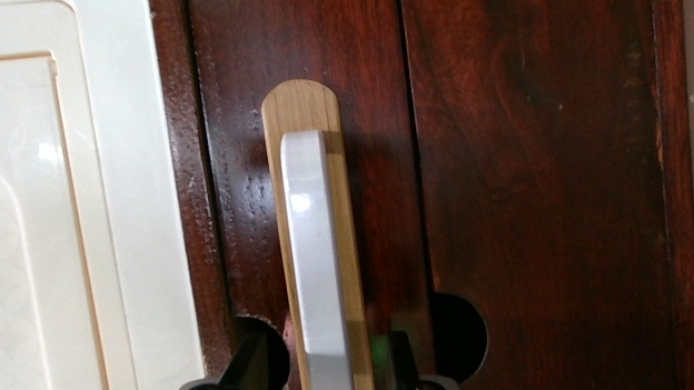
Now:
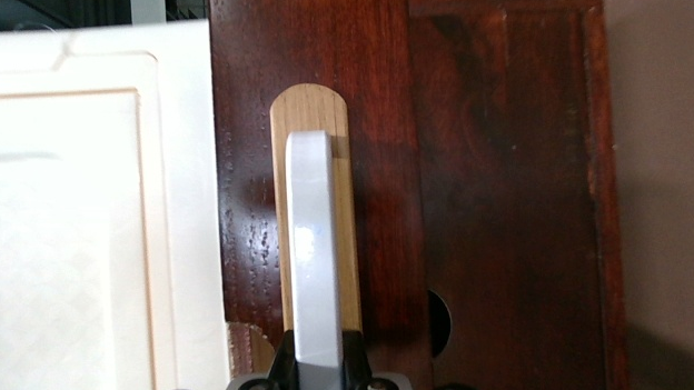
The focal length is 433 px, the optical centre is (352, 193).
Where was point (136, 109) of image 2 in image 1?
[52, 81]
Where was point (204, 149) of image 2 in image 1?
[151, 131]
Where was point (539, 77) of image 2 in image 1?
[592, 10]
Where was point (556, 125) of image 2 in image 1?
[614, 74]
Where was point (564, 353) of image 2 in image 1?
[626, 361]
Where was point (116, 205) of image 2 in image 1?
[39, 212]
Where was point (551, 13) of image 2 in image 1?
out of view
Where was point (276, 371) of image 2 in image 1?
on the gripper
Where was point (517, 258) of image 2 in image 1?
[567, 248]
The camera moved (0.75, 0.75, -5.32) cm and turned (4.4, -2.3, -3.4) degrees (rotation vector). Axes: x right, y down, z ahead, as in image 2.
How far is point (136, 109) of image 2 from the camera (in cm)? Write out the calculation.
Match in image 1: (52, 81)
Lens distortion: small
With the camera's turn undone = (52, 81) rotated by (-4.4, 2.3, 3.4) degrees = (88, 102)
Shift in x = 88 - 136 = -48 px
Pixels from centre = 88 - 352 = -264 px
Depth = (focal length × move right - pixels from centre × move ahead) / shift = (433 × 0.75 - (-264) × (-5.32)) / (-48) = (324.75 - 1404.48) / (-48) = -1079.73 / (-48) = 22.5 cm
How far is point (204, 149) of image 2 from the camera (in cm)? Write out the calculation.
Match in image 1: (151, 131)
Lens distortion: small
With the camera's turn undone = (151, 131) rotated by (-4.4, 2.3, 3.4) degrees = (176, 154)
Shift in x = 176 - 204 = -28 px
Pixels from centre = 176 - 352 = -176 px
Depth = (focal length × move right - pixels from centre × move ahead) / shift = (433 × 0.75 - (-176) × (-5.32)) / (-28) = (324.75 - 936.32) / (-28) = -611.57 / (-28) = 21.8 cm
